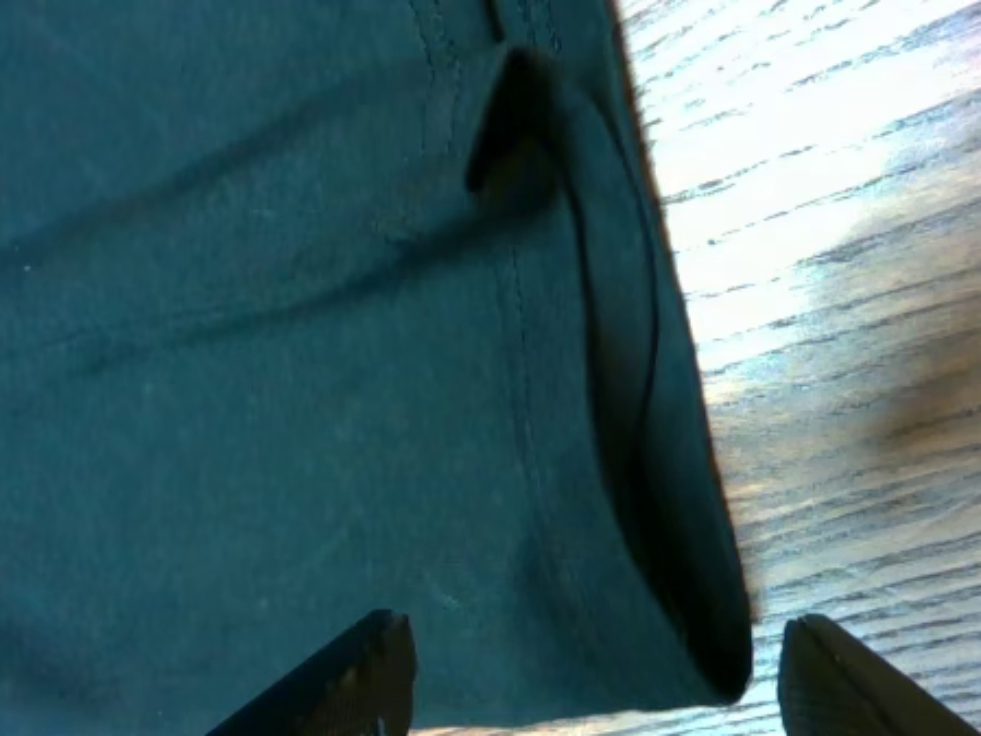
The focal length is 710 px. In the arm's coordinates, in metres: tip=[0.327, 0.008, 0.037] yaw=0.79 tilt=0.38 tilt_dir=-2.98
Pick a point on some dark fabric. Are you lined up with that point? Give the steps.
Dark fabric: pixel (302, 400)
Going straight down, the gripper lands at: (670, 520)
Gap right in the image: about -0.088 m
Gap up in the image: about 0.016 m
Image right, in the arm's axes = (cos(yaw), sin(yaw)) = (cos(0.79), sin(0.79)) = (0.704, 0.710)
Image up, in the arm's axes = (-sin(yaw), cos(yaw)) = (-0.710, 0.704)
Move = gap right * image right + gap up * image up = -0.088 * (0.704, 0.710) + 0.016 * (-0.710, 0.704) = (-0.073, -0.051) m
Goal = tip + move = (0.327, 0.008) + (-0.073, -0.051) = (0.254, -0.043) m
Distance to move = sqrt((-0.073)^2 + (-0.051)^2) = 0.089 m
Lined up (within 0.02 m)? 0.089 >= 0.02, so no
